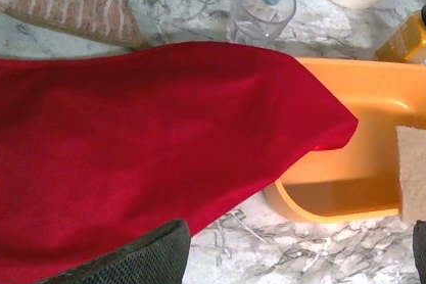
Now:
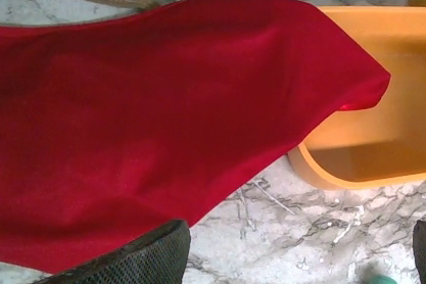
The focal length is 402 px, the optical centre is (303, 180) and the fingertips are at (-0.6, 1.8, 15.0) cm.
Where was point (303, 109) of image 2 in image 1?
[282, 148]
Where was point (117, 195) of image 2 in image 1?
[103, 222]
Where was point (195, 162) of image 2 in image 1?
[180, 193]
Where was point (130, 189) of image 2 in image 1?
[115, 216]
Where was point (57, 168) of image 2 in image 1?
[46, 194]
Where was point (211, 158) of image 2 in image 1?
[195, 190]
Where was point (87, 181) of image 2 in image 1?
[74, 207]
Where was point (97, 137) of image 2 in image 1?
[86, 166]
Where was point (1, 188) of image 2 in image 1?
out of view
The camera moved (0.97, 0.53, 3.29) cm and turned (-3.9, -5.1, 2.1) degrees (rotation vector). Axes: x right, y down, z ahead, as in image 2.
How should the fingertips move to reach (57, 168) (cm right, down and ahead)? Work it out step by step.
Match in image 1: (46, 194)
Lens distortion: small
Corrected for the turn = (46, 194) rotated by (3.9, 5.1, -2.1) degrees = (94, 175)
Shift in x = 94 - 57 = 37 px
Pixels from centre = 94 - 303 = -209 px
Depth = (focal length × move right - pixels from centre × move ahead) / shift = (402 × 0.97 - (-209) × 3.29) / 37 = (389.94 - (-687.61)) / 37 = 1077.55 / 37 = 29.1 cm
Right of the camera ≈ -18.0 cm
Down from the camera ≈ -0.9 cm
From the fingertips = (right, down, depth) - fingertips = (-18.0, -0.9, 29.1) - (-0.6, 1.8, 15.0) = (-17.4, -2.7, 14.1) cm
Would the fingertips close on that exact spot? no
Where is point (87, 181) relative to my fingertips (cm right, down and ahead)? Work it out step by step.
Match in image 1: (74, 207)
Lens distortion: small
Corrected for the turn = (74, 207) rotated by (3.9, 5.1, -2.1) degrees = (120, 186)
Shift in x = 120 - 87 = 33 px
Pixels from centre = 120 - 303 = -183 px
Depth = (focal length × move right - pixels from centre × move ahead) / shift = (402 × 0.97 - (-183) × 3.29) / 33 = (389.94 - (-602.07)) / 33 = 992.01 / 33 = 30.1 cm
Right of the camera = (x - centre x) × depth / focal length = (87 - 303) × 30.1 / 402 = -16.2 cm
Down from the camera = (y - centre y) × depth / focal length = (181 - 180) × 30.1 / 402 = 0.1 cm
From the fingertips = (right, down, depth) - fingertips = (-16.2, 0.1, 30.1) - (-0.6, 1.8, 15.0) = (-15.6, -1.7, 15.1) cm
Would the fingertips close on that exact spot? no
